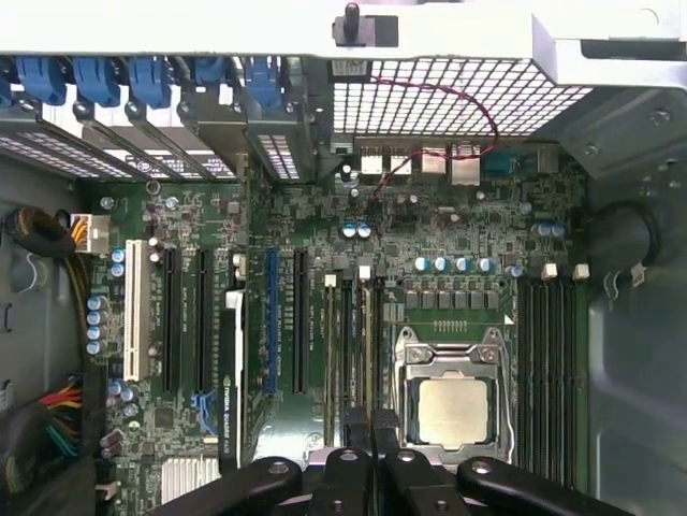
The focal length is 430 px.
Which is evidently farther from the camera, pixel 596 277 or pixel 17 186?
pixel 596 277

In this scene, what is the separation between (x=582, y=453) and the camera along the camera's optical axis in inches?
10.64

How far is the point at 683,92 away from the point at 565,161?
0.137 metres

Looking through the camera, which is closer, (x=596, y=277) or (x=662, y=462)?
(x=662, y=462)

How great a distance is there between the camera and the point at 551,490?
0.097 m

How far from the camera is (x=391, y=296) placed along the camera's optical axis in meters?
0.274

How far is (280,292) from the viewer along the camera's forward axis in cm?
27.3

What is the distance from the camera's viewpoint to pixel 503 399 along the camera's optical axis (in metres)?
0.270

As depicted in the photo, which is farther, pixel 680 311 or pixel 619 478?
pixel 619 478

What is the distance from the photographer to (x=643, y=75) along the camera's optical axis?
142 mm

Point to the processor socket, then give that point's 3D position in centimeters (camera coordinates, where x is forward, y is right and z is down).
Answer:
(450, 401), at (26.5, 6.8, 8.6)

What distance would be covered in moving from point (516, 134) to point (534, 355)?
138mm

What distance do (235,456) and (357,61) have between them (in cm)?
17.7

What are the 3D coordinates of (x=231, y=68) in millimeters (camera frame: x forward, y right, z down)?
(159, -41, -74)

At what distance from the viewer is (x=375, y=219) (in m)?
0.275

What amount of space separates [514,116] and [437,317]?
12.7cm

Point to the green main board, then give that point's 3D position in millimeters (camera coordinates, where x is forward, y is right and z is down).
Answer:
[451,230], at (275, 71, -22)

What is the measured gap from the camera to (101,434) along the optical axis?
0.260 m

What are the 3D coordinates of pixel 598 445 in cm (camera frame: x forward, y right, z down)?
(26.7, 16.3, 11.5)
